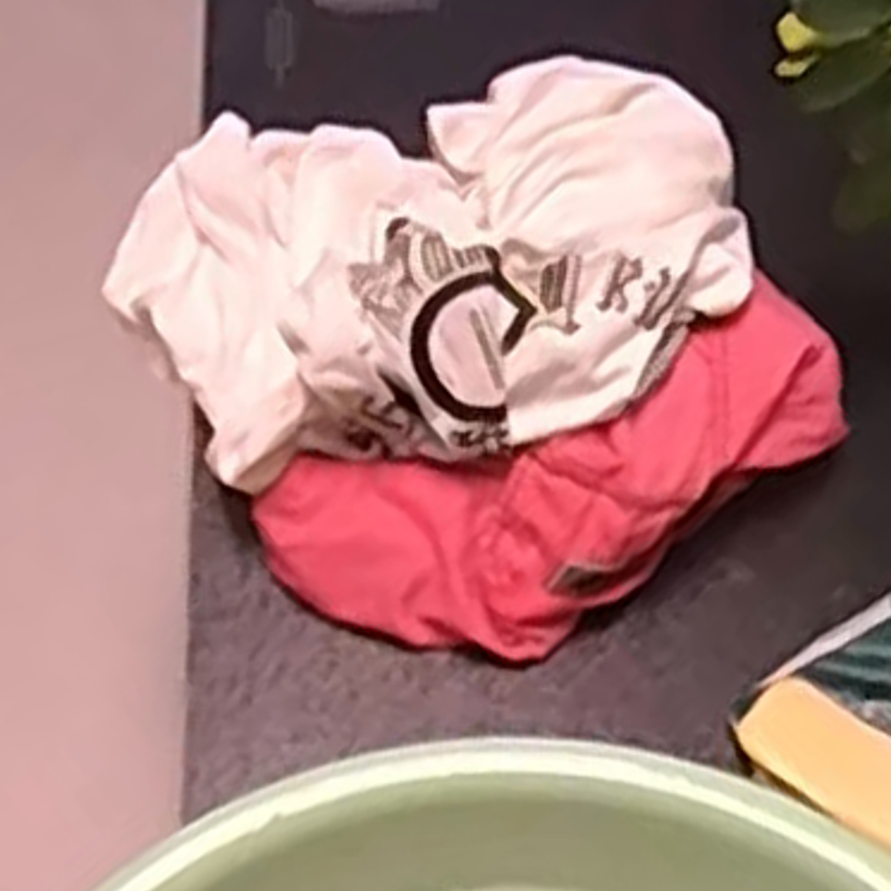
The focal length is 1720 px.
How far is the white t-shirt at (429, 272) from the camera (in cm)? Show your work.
Edge pixels: (109, 305), (737, 194)
True size ≈ 29.0 cm
Size in the image = √((737 − 109)² + (305 − 194)²) = 638 px
Depth = focal length × true size ÷ size in the image = 1720 × 29.0 ÷ 638 = 78.2 cm
